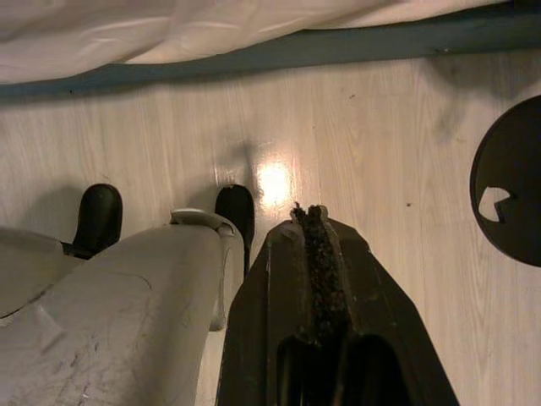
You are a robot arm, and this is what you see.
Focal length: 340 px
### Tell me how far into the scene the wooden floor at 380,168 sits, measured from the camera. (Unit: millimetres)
643 millimetres

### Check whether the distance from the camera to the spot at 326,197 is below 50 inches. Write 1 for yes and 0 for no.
1

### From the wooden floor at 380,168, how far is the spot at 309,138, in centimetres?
14.8 centimetres

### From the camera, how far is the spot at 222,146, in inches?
24.4 inches

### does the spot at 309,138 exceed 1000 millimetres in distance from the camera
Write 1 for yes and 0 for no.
0

